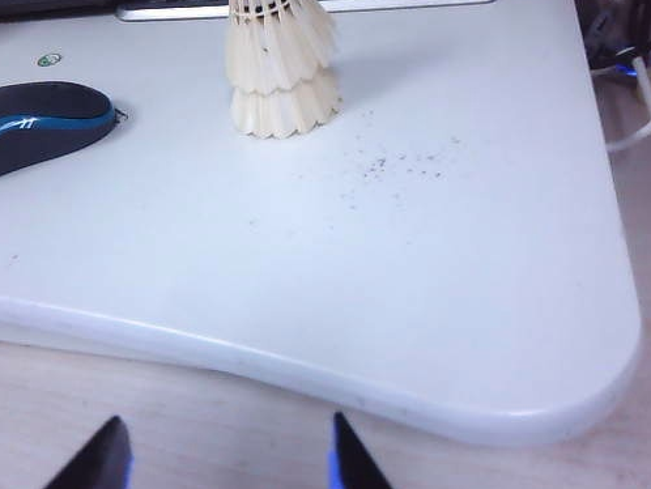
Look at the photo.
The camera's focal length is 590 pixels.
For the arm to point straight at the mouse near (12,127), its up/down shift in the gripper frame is 6 cm down.
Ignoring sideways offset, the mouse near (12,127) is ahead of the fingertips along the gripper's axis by 23 cm.
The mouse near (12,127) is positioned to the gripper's left.
